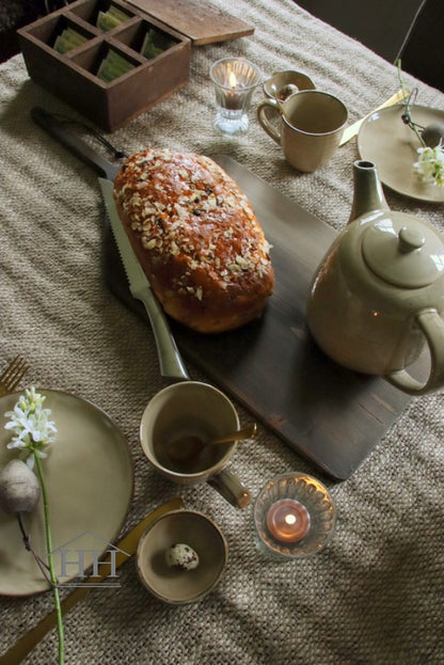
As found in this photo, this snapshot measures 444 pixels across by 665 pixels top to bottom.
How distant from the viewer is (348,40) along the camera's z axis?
1172 millimetres

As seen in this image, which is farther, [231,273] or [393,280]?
[231,273]

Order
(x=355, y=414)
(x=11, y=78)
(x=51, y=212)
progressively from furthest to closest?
(x=11, y=78)
(x=51, y=212)
(x=355, y=414)

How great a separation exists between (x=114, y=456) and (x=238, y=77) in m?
0.74

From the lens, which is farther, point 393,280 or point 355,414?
point 355,414

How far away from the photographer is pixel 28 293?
0.77 m

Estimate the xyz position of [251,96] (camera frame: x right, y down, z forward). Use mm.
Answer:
(52, -421, 988)

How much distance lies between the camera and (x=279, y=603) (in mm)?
562

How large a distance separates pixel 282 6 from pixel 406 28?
823 mm

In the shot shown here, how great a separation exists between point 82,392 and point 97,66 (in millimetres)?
608

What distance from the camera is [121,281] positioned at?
2.53ft

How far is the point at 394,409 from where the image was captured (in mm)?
675

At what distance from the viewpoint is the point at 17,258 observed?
81 cm

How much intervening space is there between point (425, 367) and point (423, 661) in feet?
1.09

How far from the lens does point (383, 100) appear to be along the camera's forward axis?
1.06 meters

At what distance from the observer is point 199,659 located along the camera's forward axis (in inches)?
20.9

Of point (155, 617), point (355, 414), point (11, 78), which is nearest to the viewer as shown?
point (155, 617)

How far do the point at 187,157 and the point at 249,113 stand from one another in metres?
0.30

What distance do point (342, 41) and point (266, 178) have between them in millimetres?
452

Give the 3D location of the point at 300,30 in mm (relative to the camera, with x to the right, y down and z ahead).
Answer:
(166, -639, 1173)

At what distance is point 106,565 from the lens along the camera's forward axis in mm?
550

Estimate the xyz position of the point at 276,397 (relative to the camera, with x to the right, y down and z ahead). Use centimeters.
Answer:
(7, 8, 68)

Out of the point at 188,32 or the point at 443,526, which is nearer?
the point at 443,526
